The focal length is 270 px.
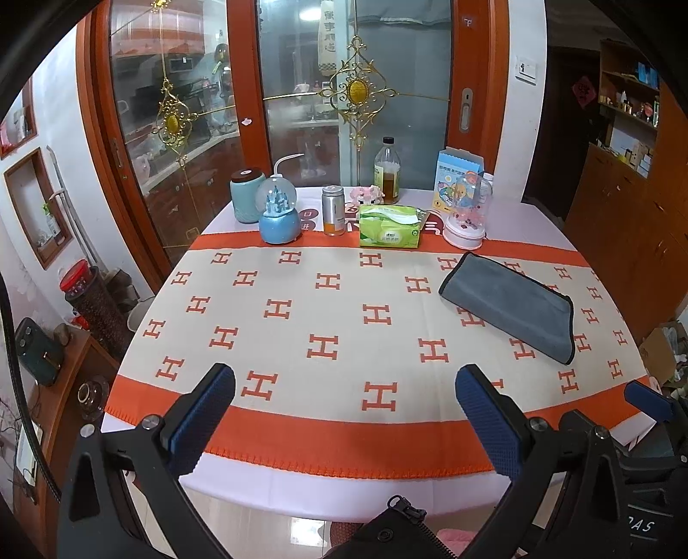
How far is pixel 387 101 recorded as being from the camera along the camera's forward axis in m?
0.665

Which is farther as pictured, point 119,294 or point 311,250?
point 119,294

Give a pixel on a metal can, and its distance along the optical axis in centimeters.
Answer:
(333, 211), 58.6 centimeters

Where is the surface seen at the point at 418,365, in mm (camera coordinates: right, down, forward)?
(115, 111, 376)

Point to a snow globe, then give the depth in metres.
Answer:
(278, 215), 0.564 metres

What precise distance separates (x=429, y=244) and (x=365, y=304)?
0.246 metres

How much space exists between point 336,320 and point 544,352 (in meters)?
0.383

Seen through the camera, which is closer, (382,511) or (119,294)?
(382,511)

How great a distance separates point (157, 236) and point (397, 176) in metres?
1.148

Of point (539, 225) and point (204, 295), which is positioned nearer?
point (204, 295)

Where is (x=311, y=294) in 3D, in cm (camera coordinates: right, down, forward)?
(-5.6, 0.5, 48.8)

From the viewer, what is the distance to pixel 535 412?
0.965ft

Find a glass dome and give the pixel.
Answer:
(467, 215)

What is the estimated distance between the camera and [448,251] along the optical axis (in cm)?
57.5

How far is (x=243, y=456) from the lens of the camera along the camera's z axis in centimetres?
27.9

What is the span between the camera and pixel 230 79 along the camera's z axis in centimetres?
61.9

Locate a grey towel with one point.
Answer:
[512, 303]

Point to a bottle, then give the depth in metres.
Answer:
[387, 172], 0.674 metres

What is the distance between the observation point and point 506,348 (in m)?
0.384

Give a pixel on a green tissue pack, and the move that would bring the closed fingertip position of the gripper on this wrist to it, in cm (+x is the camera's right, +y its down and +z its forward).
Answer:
(389, 226), offset (10.2, -17.3, 41.7)

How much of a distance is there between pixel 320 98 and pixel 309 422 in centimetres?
85.6

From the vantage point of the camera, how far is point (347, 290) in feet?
1.623

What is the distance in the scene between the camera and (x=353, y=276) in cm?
52.1
